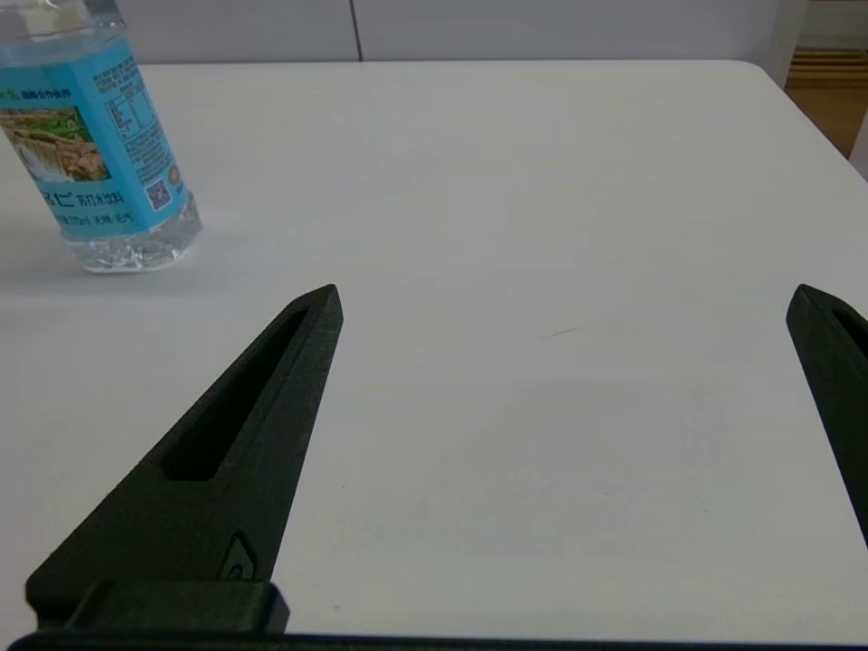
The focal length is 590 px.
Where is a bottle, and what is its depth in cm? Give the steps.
Location: (90, 155)
Opposite edges: (17, 156), (142, 77)
Size in pixels = sqrt((142 - 17)^2 + (156 - 77)^2) = 148 px
Real size: about 7.4 cm
Distance = focal length * real size / size in pixels = 590 * 7.4 / 148 = 29.5 cm
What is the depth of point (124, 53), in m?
0.283
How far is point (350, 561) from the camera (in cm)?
23.4
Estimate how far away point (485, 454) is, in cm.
26.5
